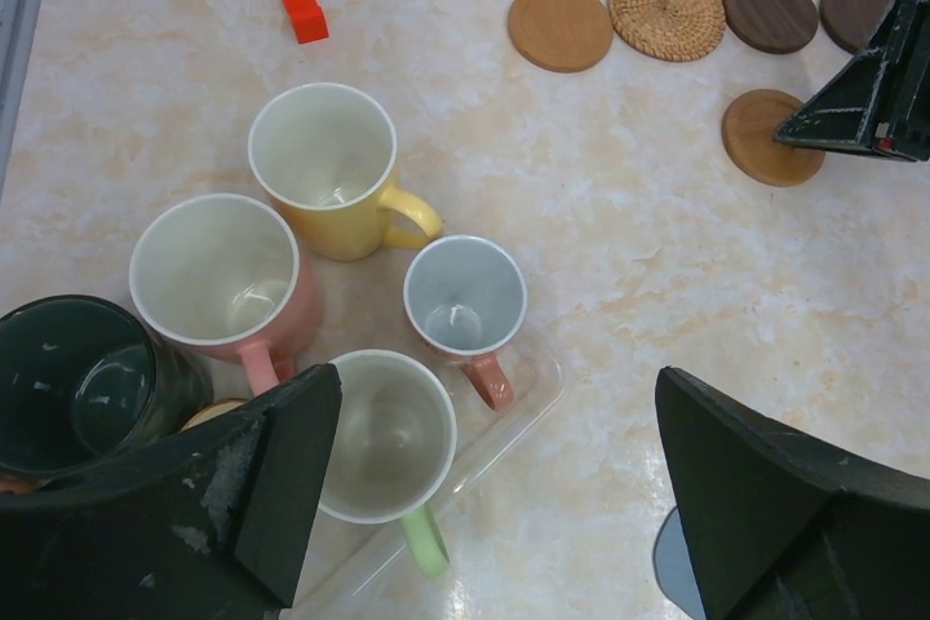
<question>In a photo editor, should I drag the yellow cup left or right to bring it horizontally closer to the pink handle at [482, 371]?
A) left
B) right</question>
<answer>B) right</answer>
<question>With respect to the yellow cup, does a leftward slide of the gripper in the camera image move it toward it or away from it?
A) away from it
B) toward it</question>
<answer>B) toward it</answer>
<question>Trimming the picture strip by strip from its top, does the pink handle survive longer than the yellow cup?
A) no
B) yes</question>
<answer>B) yes</answer>
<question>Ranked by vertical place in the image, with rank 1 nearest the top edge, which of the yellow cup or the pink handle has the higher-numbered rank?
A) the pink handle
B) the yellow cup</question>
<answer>A) the pink handle</answer>
